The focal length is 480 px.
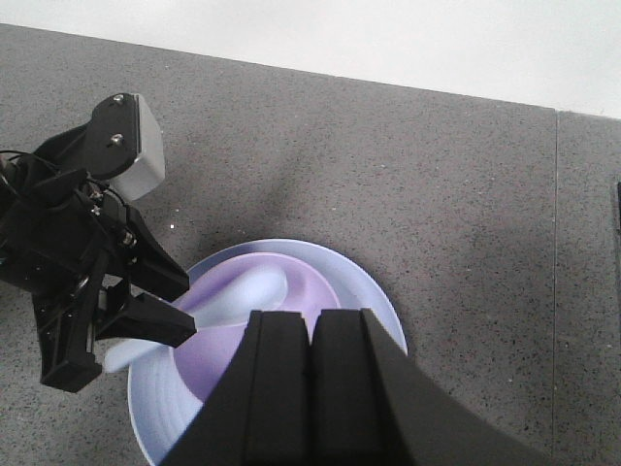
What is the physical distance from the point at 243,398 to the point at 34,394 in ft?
1.321

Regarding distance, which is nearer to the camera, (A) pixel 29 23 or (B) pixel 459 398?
(B) pixel 459 398

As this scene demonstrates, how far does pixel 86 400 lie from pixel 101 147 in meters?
0.244

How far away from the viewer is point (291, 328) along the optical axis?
0.105 meters

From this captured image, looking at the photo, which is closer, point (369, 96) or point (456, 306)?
point (456, 306)

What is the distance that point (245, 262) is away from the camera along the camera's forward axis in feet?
1.333

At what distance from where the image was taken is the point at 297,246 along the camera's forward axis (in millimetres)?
445

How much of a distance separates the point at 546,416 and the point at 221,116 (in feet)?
1.518

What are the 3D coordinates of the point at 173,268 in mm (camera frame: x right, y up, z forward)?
(-97, -35, 337)

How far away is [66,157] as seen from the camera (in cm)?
27.0

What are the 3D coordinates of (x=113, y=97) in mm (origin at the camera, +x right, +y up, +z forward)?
(-112, 67, 271)

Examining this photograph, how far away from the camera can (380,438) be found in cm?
7.8

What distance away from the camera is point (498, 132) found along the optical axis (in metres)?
0.565

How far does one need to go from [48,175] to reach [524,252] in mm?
406

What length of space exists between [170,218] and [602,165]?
0.468 m

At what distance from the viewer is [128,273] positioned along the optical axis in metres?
0.313

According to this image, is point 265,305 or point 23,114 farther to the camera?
point 23,114

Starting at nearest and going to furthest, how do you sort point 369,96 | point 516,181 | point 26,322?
point 26,322
point 516,181
point 369,96

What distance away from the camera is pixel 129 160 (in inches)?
9.54

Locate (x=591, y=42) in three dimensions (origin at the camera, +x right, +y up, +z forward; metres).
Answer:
(0.292, 0.185, 0.510)

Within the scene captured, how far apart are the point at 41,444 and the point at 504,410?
36.2 cm

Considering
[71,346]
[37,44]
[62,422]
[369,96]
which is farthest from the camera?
[37,44]

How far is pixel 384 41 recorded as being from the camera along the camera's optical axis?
0.580 metres
